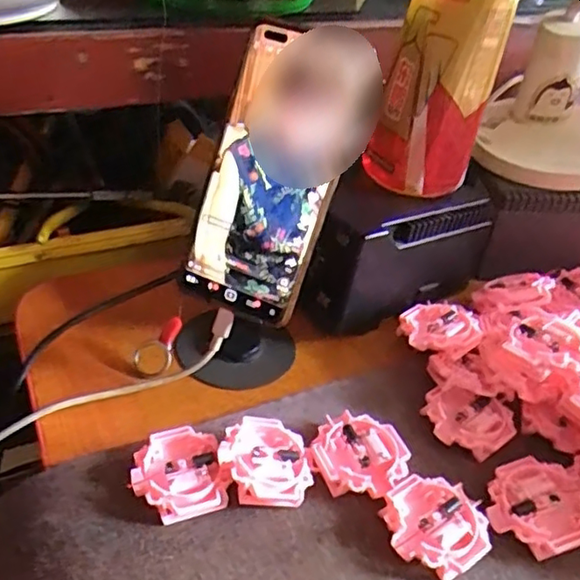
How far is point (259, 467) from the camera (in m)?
0.327
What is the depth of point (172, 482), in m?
0.321
